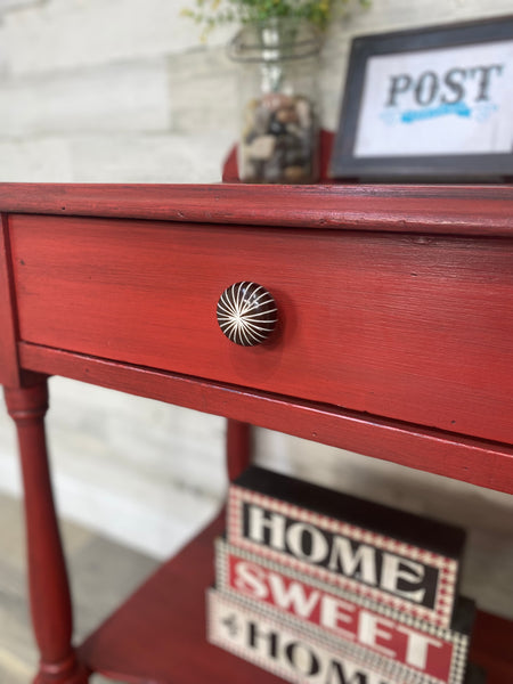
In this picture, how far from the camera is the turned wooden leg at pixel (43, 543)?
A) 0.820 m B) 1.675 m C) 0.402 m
A
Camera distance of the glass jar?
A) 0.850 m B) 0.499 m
A
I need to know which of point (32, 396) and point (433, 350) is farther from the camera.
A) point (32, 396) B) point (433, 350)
A
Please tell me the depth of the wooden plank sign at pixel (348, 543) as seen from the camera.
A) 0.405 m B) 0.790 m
B
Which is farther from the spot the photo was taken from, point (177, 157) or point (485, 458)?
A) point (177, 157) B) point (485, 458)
A
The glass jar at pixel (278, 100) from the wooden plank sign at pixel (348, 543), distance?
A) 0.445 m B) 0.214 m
A
